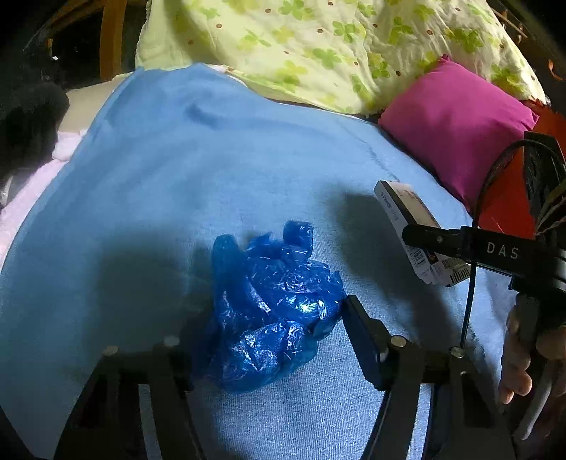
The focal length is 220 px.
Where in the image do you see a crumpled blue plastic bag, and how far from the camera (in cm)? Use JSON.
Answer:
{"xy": [269, 308], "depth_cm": 9.7}

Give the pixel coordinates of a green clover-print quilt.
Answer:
[318, 46]

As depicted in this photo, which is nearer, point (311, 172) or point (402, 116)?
point (311, 172)

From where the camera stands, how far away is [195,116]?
0.31 m

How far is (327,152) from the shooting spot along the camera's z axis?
29.9 cm

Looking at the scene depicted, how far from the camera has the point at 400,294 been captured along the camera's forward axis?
16.7 cm

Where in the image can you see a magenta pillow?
(456, 124)

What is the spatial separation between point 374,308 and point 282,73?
0.65 metres

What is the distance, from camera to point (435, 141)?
0.34m

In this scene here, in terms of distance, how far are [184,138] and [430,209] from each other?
38.1cm

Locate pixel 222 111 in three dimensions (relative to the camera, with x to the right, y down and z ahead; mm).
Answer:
(-106, -233, 326)

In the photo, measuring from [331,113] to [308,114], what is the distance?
0.09 metres

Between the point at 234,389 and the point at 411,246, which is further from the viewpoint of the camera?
the point at 411,246

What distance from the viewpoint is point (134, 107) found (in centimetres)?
26.8

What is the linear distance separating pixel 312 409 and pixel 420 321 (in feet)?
0.39

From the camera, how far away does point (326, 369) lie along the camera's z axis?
0.12 m

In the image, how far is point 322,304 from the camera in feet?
0.34

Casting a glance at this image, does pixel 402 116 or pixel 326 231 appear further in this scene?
pixel 402 116

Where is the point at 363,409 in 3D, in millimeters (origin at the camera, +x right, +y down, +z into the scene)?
(55, 113, 106)

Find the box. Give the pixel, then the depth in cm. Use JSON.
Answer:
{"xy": [407, 216], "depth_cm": 16.8}

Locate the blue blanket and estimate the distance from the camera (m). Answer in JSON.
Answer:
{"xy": [212, 149], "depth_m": 0.259}

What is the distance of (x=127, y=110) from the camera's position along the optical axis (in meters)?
0.26
